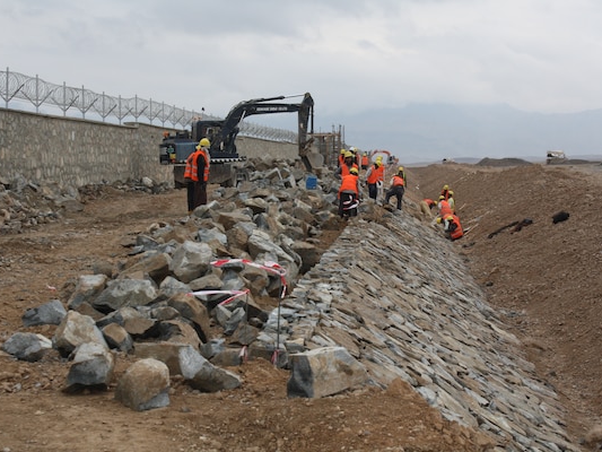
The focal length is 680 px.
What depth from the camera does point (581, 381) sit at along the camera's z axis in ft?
31.1

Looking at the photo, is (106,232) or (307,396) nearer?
(307,396)

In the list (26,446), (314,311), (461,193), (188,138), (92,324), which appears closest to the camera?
(26,446)

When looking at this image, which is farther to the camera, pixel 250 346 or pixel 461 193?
pixel 461 193

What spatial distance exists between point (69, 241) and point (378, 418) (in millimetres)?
9315

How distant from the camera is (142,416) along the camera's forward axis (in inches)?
166

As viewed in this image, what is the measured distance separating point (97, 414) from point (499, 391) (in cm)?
521

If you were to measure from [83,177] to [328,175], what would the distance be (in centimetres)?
862

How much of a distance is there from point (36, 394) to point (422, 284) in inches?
349

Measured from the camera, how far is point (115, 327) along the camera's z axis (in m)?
5.44

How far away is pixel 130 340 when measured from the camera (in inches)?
214

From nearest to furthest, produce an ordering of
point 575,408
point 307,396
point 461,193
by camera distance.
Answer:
point 307,396, point 575,408, point 461,193

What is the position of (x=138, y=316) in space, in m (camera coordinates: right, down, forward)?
(-1.36, 0.76, 5.66)

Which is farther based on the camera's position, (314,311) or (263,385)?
(314,311)

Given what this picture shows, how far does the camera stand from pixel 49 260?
10.1 metres

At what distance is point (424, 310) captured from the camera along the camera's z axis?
34.1ft

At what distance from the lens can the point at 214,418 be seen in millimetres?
4256

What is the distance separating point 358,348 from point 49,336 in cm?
273

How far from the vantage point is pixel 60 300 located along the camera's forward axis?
23.9ft

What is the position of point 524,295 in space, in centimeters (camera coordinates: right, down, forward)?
(461, 143, 1408)

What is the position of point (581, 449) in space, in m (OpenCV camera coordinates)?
(2.87, 2.29, 7.02)

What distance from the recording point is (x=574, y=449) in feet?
22.6

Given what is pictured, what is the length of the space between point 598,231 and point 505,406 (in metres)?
9.65
